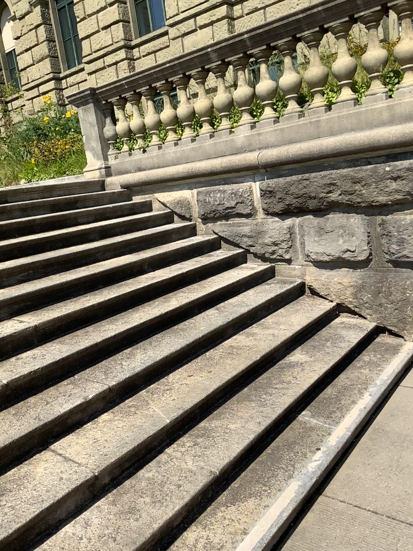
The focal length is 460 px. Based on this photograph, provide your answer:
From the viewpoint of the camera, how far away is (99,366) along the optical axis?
273 centimetres

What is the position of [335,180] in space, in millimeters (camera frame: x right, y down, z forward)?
(1083, -737, 3812)

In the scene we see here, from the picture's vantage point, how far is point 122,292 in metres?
3.49

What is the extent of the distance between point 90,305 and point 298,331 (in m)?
1.59

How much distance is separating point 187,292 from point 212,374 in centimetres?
100

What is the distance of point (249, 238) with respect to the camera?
4.47 m

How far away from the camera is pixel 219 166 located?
4.50 m

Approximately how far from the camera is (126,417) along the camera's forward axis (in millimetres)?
2408

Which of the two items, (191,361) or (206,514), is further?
(191,361)

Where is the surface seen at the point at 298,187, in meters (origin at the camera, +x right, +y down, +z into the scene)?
(0.82, -0.72, 4.02)

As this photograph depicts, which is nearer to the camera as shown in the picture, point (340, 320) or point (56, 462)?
point (56, 462)

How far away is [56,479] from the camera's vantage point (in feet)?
6.40

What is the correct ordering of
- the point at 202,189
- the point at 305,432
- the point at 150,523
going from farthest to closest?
the point at 202,189
the point at 305,432
the point at 150,523

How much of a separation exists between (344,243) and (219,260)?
118cm

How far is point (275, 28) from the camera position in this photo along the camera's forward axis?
4.05 metres

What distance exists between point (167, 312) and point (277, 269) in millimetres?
1387

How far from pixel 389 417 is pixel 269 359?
33.1 inches

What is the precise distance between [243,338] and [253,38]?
2.77 meters

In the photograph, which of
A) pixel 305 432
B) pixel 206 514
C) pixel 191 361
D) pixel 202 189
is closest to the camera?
pixel 206 514

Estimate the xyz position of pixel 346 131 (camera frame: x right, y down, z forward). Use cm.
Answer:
(116, -114, 377)

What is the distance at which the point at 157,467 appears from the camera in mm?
2203

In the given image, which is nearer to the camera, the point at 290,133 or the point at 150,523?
the point at 150,523

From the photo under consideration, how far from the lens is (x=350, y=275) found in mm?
3936
